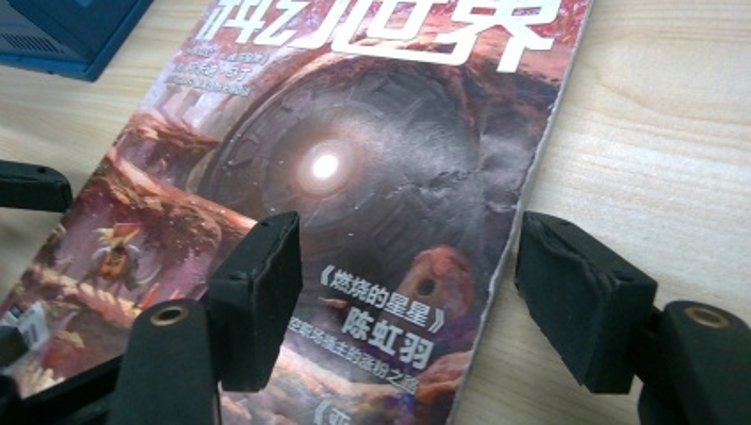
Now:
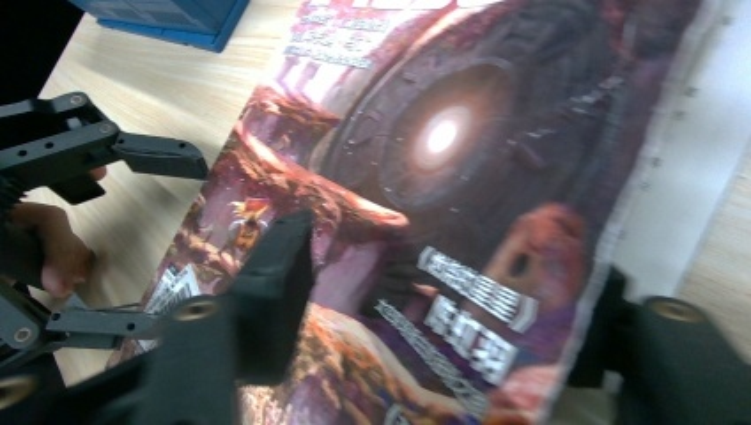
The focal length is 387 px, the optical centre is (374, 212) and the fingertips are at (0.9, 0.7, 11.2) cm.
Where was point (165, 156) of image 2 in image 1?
[17, 181]
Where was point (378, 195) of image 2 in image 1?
[262, 214]
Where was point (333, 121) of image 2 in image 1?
[212, 144]
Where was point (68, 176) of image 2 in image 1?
out of view
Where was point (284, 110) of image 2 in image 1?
[162, 135]
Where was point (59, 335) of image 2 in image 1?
out of view
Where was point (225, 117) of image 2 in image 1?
[97, 145]
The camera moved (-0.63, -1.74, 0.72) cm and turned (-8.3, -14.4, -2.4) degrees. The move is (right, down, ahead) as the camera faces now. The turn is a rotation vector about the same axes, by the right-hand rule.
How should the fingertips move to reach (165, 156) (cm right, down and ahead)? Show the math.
Same point in image 1: (17, 181)
Lens distortion: small
Without the rotation = (17, 181) rotated by (8.3, 14.4, 2.4) degrees = (163, 122)
Parallax in y = 122 - 156 = -34 px
Pixels from centre = 122 - 212 = -90 px
Depth = (focal length × move down - pixels from centre × move ahead) / parallax = (387 × (-1.74) - (-90) × 0.72) / (-34) = (-673.38 - (-64.8)) / (-34) = -608.58 / (-34) = 17.9 cm
Right of the camera = (x - centre x) × depth / focal length = (165 - 374) × 17.9 / 387 = -9.7 cm
Down from the camera = (y - centre y) × depth / focal length = (156 - 212) × 17.9 / 387 = -2.6 cm
Offset = (right, down, depth) - fingertips = (-9.7, -2.6, 17.9) - (0.9, 0.7, 11.2) = (-10.6, -3.3, 6.7) cm
Would closing now pinch that exact spot? no
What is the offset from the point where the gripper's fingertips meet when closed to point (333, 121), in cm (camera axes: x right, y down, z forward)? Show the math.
Same point in image 1: (212, 144)
Lens distortion: small
Without the rotation = (212, 144) rotated by (8.3, 14.4, 2.4) degrees = (318, 86)
Parallax in y = 86 - 121 = -35 px
Pixels from centre = 86 - 212 = -126 px
Depth = (focal length × move down - pixels from centre × move ahead) / parallax = (387 × (-1.74) - (-126) × 0.72) / (-35) = (-673.38 - (-90.72)) / (-35) = -582.66 / (-35) = 16.6 cm
Right of the camera = (x - centre x) × depth / focal length = (333 - 374) × 16.6 / 387 = -1.8 cm
Down from the camera = (y - centre y) × depth / focal length = (121 - 212) × 16.6 / 387 = -3.9 cm
Offset = (right, down, depth) - fingertips = (-1.8, -3.9, 16.6) - (0.9, 0.7, 11.2) = (-2.7, -4.6, 5.4) cm
Would closing now pinch that exact spot? no
